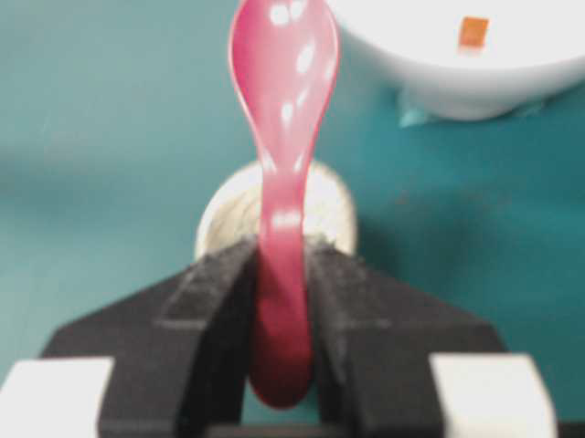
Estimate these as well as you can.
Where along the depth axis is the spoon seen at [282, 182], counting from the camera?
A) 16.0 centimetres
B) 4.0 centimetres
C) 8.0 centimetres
A
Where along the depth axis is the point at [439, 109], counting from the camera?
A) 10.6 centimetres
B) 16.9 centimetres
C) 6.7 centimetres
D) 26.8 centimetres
D
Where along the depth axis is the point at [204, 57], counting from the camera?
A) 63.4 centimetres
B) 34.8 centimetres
B
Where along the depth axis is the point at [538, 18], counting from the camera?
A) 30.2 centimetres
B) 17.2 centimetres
A
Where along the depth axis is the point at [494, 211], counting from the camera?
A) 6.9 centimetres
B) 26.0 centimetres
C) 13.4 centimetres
B
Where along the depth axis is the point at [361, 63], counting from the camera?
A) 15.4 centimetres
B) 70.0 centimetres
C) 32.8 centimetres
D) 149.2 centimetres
C
